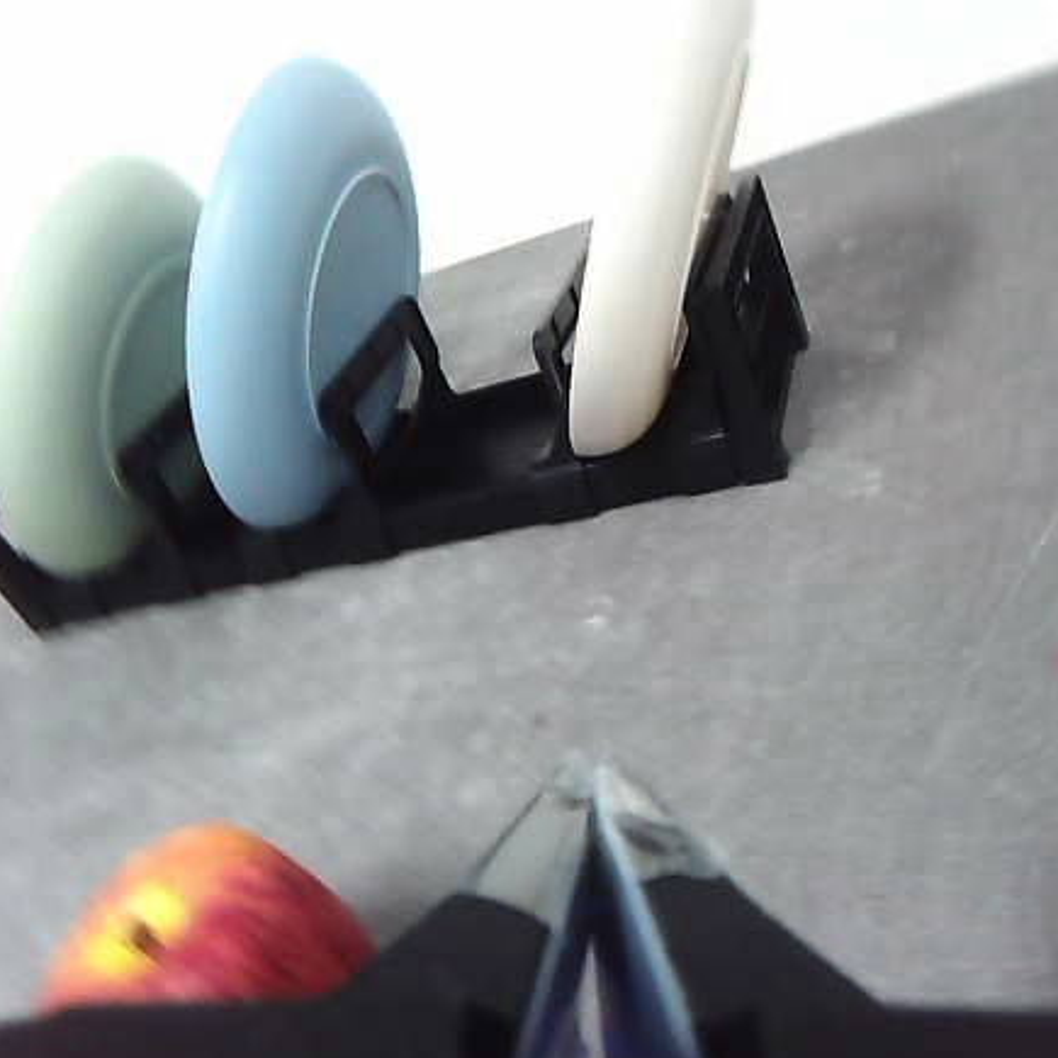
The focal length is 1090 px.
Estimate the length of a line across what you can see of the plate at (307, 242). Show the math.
True size ≈ 17.5 cm
Opposite edges: (219, 494), (369, 91)
Size in the image = √((369 - 219)² + (494 - 91)²) = 430 px
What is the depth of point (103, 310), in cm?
46.8
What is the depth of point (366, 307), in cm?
47.3
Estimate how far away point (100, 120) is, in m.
0.804
